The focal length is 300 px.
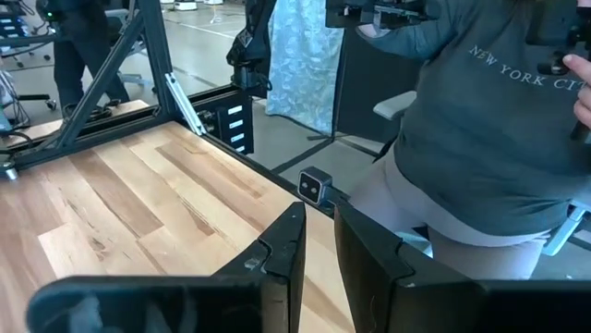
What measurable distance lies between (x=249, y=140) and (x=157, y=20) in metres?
0.405

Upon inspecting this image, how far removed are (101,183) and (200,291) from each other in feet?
1.895

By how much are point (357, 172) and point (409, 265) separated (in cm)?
204.9

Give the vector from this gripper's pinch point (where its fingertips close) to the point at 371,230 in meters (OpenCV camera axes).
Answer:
(0.010, -0.003, -0.030)

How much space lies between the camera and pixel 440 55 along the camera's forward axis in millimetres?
498

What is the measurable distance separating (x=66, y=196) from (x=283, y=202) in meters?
0.353

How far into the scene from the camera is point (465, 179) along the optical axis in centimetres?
49.7

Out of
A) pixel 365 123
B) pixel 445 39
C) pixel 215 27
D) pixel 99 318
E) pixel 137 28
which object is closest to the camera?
pixel 99 318

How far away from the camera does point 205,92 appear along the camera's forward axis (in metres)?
0.818

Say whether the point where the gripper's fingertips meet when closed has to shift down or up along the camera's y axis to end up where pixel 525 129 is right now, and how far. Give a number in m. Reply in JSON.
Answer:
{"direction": "up", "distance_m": 0.075}

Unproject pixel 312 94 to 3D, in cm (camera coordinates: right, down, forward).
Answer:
(12.7, -62.8, 252.8)

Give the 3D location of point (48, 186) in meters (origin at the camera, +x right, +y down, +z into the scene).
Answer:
(-0.420, 0.029, 0.499)

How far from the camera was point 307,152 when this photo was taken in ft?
7.431

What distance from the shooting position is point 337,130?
251.8 centimetres

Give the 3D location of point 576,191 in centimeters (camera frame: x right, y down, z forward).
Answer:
(42.0, 3.4, 44.6)

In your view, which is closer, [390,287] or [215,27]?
[390,287]

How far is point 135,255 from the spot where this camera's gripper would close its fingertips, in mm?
369

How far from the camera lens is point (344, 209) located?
97 mm

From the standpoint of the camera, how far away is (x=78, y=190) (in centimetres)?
49.5

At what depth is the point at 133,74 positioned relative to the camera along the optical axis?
3144 mm

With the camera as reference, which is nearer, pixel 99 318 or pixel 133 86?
pixel 99 318

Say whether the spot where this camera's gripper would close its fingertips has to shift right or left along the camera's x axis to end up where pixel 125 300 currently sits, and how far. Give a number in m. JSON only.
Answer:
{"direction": "left", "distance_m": 0.031}

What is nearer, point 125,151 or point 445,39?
point 445,39

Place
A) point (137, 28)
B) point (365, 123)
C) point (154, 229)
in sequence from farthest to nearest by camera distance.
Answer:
point (365, 123), point (137, 28), point (154, 229)

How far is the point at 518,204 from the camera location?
47.6 cm

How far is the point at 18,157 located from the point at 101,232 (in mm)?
273

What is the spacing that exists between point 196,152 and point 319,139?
6.184ft
